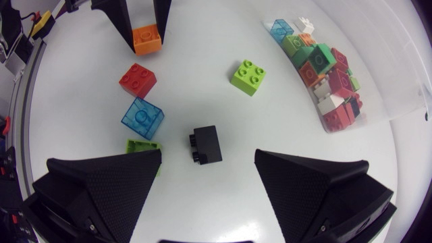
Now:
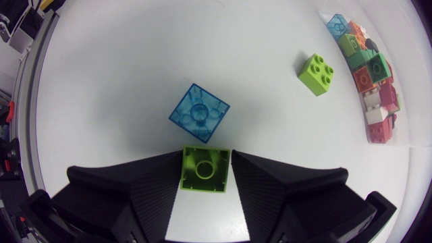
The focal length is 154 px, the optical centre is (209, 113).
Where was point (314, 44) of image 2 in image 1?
[253, 52]
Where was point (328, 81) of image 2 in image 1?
[256, 80]
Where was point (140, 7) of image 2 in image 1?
[107, 39]
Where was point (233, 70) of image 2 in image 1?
[171, 84]
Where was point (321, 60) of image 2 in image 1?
[250, 64]
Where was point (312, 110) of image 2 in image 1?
[246, 109]
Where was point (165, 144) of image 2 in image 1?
[120, 143]
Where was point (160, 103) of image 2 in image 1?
[118, 113]
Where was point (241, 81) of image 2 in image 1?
[177, 92]
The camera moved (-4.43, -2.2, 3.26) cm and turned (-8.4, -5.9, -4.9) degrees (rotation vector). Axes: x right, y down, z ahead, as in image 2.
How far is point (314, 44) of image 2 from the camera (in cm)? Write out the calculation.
Same point in image 1: (253, 52)
Lens distortion: too large to triangulate
Estimated depth: about 15.1 cm
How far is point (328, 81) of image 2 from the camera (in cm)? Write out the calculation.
Same point in image 1: (256, 80)
Lens distortion: too large to triangulate
Estimated depth: about 11.8 cm
